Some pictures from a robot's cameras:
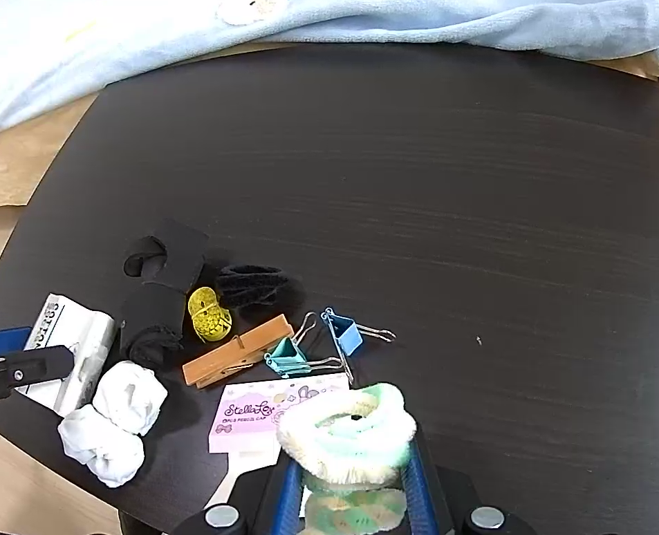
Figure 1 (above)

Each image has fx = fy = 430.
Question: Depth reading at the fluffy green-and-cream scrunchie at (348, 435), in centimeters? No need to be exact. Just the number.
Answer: 10

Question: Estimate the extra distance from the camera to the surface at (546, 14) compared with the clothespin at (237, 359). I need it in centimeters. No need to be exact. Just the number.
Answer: 6

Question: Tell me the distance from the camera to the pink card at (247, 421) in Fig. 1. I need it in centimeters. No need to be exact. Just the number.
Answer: 18

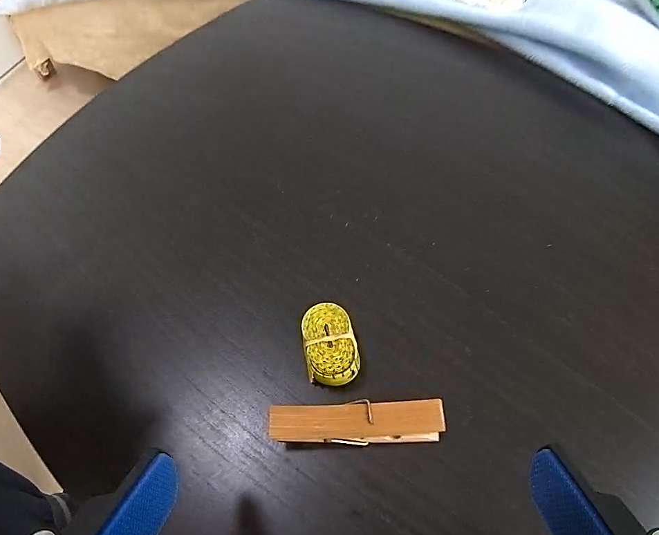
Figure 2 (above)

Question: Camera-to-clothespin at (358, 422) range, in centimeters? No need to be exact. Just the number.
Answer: 14

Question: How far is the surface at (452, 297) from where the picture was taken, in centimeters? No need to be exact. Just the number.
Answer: 17

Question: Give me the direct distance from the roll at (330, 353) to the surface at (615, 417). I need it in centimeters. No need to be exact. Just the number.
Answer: 12

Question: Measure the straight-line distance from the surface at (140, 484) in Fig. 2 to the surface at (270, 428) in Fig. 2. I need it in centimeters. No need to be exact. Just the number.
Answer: 6

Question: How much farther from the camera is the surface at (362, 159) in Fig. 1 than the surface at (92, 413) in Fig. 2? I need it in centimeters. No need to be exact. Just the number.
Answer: 11

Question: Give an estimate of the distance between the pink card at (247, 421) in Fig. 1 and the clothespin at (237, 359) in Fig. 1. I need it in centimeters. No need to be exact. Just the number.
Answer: 3

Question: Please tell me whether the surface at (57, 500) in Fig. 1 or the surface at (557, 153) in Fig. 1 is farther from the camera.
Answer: surface at (57, 500) in Fig. 1

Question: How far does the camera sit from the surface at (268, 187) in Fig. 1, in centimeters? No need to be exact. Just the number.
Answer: 27

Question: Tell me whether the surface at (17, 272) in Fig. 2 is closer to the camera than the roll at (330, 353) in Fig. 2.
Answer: no

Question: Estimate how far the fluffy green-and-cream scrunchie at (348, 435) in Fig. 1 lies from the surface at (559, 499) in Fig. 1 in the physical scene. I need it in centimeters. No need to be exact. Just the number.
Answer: 12

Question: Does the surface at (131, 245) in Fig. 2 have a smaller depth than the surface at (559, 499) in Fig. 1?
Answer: no

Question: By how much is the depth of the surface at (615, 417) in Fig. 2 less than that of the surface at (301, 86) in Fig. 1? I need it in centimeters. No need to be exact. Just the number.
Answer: 19

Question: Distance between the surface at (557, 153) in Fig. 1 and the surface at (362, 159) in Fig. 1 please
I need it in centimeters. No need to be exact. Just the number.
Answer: 13

